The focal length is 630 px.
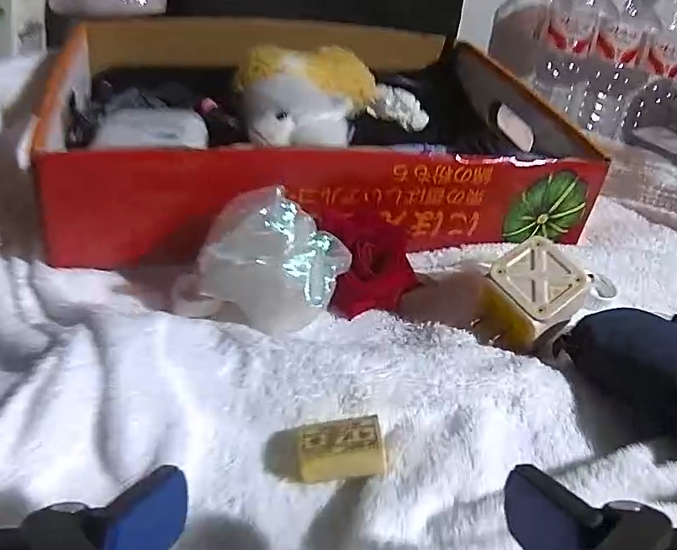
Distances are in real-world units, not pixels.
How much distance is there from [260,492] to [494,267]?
0.15 meters

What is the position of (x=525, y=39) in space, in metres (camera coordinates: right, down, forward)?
(0.210, -0.271, 0.658)

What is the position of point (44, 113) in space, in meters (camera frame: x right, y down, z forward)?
(-0.156, -0.088, 0.301)

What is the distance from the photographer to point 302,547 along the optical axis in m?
0.19

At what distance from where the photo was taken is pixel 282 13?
0.54m

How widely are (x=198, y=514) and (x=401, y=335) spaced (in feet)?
0.45

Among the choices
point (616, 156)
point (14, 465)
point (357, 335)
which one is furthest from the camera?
point (616, 156)

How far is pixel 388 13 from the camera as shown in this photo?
0.55m

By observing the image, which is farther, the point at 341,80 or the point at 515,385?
the point at 341,80

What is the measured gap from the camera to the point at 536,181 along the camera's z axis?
34.5cm

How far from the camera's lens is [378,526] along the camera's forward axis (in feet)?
0.64

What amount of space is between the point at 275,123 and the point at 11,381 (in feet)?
0.72

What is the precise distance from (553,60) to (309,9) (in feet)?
0.93

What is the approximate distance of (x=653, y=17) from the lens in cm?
62.5

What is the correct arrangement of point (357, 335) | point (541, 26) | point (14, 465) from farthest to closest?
point (541, 26) → point (357, 335) → point (14, 465)

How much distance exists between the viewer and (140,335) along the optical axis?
23.1 cm

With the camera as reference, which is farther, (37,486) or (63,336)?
(63,336)

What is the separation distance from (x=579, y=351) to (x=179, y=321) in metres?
0.17

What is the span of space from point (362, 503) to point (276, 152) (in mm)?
167

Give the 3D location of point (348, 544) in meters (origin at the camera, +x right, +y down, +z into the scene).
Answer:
(0.003, 0.086, 0.189)

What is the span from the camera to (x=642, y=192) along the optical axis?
44.6 cm

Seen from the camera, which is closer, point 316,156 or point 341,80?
point 316,156

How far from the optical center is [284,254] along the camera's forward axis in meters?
0.27
